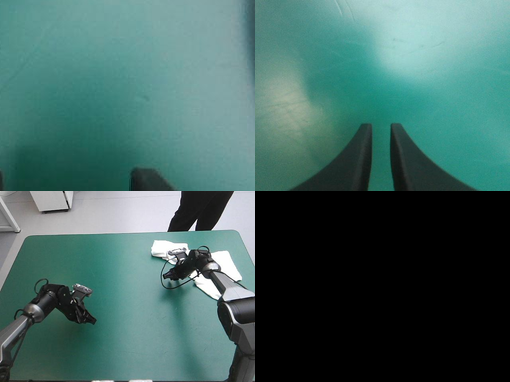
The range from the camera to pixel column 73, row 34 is 14 centimetres.
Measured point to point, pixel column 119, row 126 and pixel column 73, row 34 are 3 centimetres apart.
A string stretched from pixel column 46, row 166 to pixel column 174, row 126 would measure 4 centimetres.
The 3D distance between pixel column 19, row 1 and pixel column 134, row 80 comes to 4 centimetres.
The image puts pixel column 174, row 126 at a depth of 14 centimetres.
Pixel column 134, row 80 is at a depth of 14 centimetres.
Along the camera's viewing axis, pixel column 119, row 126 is 14 centimetres out.
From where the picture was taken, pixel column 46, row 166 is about 14 centimetres away.
